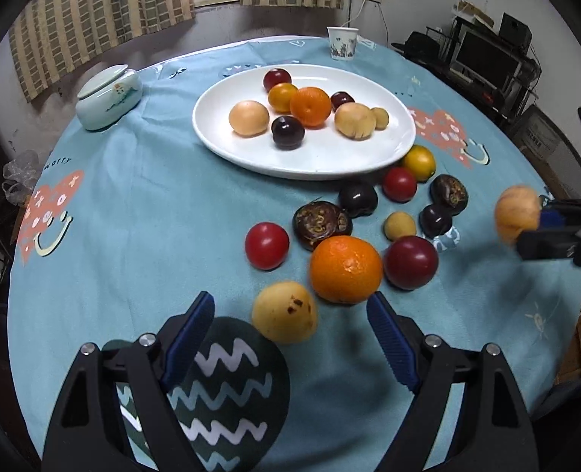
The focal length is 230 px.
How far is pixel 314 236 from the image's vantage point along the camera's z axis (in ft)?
0.52

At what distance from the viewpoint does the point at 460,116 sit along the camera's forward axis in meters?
0.30

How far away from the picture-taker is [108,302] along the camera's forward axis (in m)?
0.13

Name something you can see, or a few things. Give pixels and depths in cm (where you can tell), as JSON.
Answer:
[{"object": "tan fruit", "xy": [516, 213]}, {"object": "yellow pear-like fruit", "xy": [284, 311], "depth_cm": 11.5}, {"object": "pale lidded ceramic jar", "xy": [109, 98]}, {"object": "paper cup", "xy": [342, 44], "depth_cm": 36.2}, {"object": "white oval plate", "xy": [328, 158], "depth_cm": 21.1}, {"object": "orange", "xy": [346, 269], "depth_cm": 12.3}]

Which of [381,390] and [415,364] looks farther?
[381,390]

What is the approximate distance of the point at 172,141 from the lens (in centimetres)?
22.5

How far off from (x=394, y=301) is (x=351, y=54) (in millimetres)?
514

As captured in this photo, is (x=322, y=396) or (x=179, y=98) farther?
(x=179, y=98)

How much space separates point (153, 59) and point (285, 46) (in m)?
0.71

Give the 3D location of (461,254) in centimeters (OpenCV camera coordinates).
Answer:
(15.8, 1.8, 17.1)

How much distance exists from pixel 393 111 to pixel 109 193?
347 mm

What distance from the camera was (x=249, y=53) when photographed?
1.296 ft

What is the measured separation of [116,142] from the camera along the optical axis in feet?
0.76

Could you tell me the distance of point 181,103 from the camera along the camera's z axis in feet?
0.92

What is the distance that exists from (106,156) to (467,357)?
1.251ft

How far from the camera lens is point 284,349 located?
0.13m

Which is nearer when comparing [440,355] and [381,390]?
[440,355]

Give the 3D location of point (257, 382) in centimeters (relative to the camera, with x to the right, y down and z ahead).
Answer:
(-2.0, 9.0, 12.0)
